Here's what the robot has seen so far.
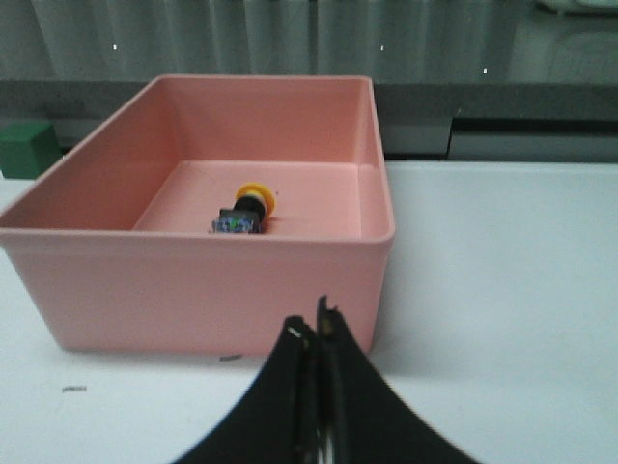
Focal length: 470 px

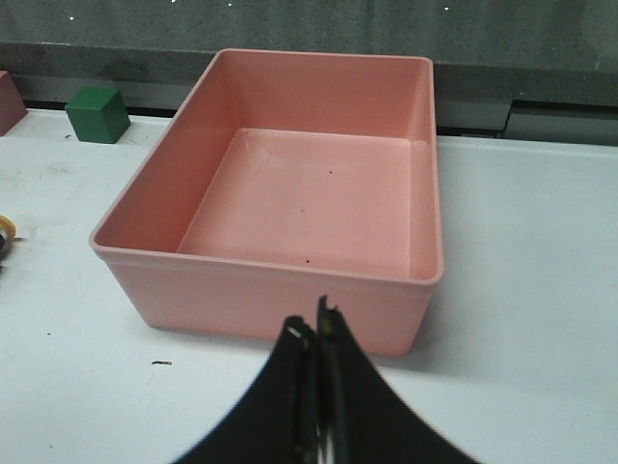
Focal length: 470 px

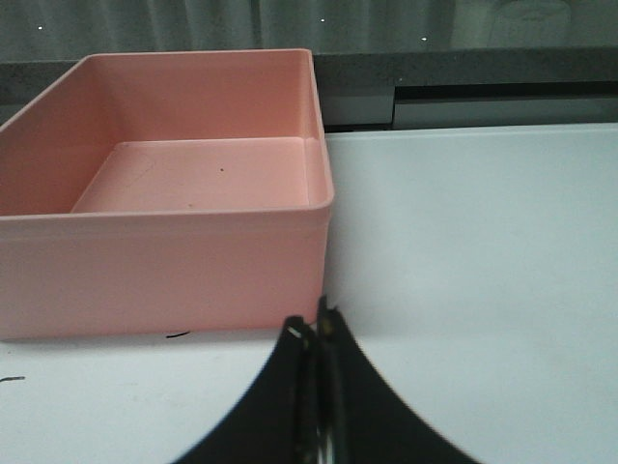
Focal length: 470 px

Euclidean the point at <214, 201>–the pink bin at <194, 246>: 18.7 centimeters
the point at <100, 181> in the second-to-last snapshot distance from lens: 54.0 centimeters
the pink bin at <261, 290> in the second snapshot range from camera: 32.6 centimeters
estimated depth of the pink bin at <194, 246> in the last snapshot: 26.9 centimeters
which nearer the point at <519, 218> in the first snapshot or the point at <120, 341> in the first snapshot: The point at <120, 341> in the first snapshot
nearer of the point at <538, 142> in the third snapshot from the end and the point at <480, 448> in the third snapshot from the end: The point at <480, 448> in the third snapshot from the end
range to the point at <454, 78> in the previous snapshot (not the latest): 53.5 centimeters
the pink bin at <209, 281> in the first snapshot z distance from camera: 28.5 centimeters
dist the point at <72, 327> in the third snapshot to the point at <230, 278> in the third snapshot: 11.1 centimeters
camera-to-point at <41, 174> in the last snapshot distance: 39.4 centimeters
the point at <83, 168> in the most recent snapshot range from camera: 46.7 centimeters
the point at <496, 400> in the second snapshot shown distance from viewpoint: 34.2 centimeters
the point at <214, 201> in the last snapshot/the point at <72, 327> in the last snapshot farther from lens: The point at <214, 201> in the last snapshot
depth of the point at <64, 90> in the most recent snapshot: 44.1 centimeters
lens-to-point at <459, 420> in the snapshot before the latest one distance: 33.3 centimeters
